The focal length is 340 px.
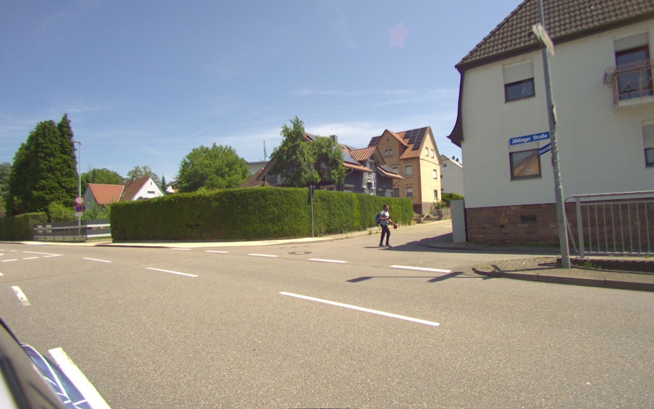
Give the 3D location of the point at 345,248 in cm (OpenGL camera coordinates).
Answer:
(97, -180, -1389)

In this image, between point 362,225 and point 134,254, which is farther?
point 362,225

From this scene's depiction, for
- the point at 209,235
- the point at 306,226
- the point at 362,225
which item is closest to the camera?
the point at 209,235

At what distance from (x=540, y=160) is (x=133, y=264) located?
14.3 m

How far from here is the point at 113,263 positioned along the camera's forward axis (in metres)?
11.1

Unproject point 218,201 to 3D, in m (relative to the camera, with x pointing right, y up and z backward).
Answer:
(-5.71, 0.11, -18.79)

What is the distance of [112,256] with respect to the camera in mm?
13751

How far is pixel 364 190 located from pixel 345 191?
11.6 feet

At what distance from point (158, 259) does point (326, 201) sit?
40.2 feet

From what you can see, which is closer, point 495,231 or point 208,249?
point 495,231

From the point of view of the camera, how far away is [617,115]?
35.4ft

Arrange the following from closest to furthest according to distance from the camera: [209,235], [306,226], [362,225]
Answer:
[209,235] → [306,226] → [362,225]

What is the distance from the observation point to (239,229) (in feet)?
61.4

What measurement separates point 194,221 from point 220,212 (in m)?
1.64

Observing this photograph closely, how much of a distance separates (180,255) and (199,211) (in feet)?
21.0

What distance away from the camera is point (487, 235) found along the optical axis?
42.4ft

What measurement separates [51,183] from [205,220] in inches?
1257

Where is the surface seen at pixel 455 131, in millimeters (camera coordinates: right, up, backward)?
(5267, 2770, -13435)

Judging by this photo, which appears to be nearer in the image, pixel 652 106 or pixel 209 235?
pixel 652 106

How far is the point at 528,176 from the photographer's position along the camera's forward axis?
40.5ft

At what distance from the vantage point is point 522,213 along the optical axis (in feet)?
40.2

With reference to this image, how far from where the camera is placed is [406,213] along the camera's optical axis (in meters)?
34.5

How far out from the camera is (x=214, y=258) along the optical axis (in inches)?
464
